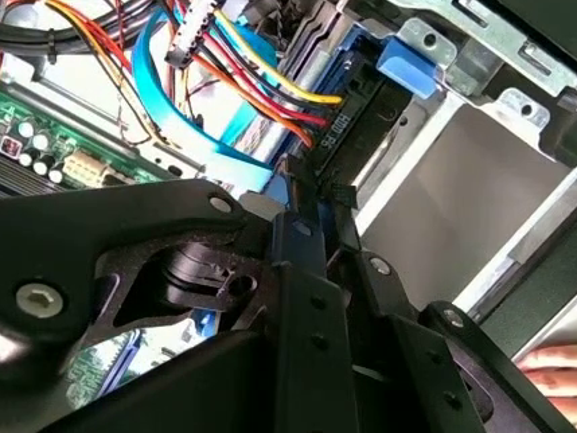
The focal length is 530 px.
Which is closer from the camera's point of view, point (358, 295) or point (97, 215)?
point (97, 215)

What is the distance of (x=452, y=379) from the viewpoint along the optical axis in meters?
0.09

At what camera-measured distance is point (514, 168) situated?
8.69 inches

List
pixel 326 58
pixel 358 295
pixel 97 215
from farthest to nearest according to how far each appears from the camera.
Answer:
pixel 326 58, pixel 358 295, pixel 97 215

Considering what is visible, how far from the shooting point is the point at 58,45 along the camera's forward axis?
0.25 meters

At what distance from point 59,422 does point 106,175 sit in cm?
27.0

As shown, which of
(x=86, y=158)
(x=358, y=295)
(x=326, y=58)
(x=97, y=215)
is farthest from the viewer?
(x=86, y=158)

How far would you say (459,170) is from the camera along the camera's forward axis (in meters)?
0.27

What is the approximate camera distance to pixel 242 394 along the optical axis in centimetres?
7.6

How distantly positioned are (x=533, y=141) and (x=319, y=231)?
8.9 cm

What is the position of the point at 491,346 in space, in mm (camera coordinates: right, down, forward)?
(45, 29, 118)

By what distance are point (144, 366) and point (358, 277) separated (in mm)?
306

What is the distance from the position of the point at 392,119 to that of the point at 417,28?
0.090 ft

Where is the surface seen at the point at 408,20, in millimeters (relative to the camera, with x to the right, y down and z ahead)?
(33, -53, 148)

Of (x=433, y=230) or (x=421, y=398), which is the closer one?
(x=421, y=398)

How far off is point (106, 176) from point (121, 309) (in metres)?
0.23

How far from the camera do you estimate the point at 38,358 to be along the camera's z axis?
0.06 metres

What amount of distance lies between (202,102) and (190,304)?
21.6cm

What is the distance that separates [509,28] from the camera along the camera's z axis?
13.9 cm

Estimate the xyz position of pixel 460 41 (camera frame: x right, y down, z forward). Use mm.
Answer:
(50, -51, 156)

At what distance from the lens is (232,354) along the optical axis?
8.2 centimetres

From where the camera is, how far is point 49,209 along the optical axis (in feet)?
0.27

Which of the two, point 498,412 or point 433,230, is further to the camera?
point 433,230
